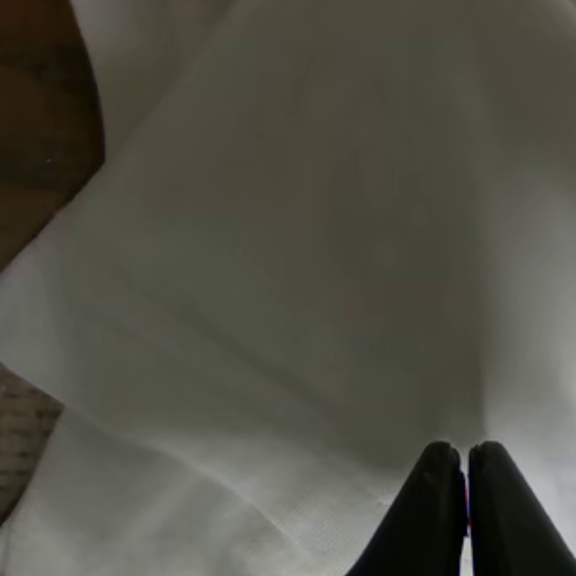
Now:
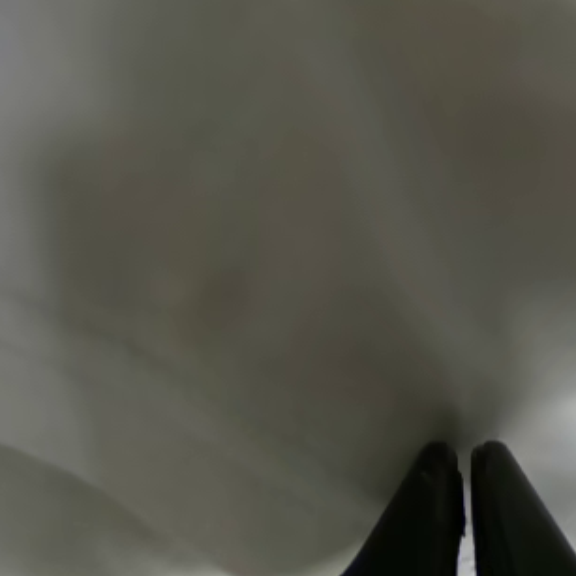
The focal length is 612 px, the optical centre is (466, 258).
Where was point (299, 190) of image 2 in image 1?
[441, 267]
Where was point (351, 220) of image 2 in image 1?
[479, 293]
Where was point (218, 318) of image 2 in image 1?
[366, 367]
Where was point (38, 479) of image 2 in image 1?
[207, 496]
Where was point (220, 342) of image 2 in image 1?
[365, 387]
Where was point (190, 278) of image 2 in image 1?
[348, 335]
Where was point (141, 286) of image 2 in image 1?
[308, 340]
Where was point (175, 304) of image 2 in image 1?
[333, 356]
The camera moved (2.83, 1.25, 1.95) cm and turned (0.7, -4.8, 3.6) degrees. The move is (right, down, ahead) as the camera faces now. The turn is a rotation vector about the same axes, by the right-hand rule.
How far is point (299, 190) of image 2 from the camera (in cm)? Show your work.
Match in image 1: (441, 267)
Lens distortion: small
With the camera's turn undone = (441, 267) rotated by (-0.7, 4.8, -3.6) degrees = (493, 274)
Shift in x = 493 − 299 = 194 px
Pixels from centre = 493 − 466 = 27 px
Depth = (focal length × move right − pixels from centre × move ahead) / shift = (612 × 2.83 − 27 × 1.95) / 194 = (1731.96 − 52.65) / 194 = 1679.31 / 194 = 8.7 cm
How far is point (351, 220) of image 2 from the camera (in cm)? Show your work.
Match in image 1: (479, 293)
Lens distortion: small
With the camera's turn undone = (479, 293) rotated by (-0.7, 4.8, -3.6) degrees = (533, 298)
Shift in x = 533 − 351 = 182 px
Pixels from centre = 533 − 466 = 67 px
Depth = (focal length × move right − pixels from centre × move ahead) / shift = (612 × 2.83 − 67 × 1.95) / 182 = (1731.96 − 130.65) / 182 = 1601.31 / 182 = 8.8 cm
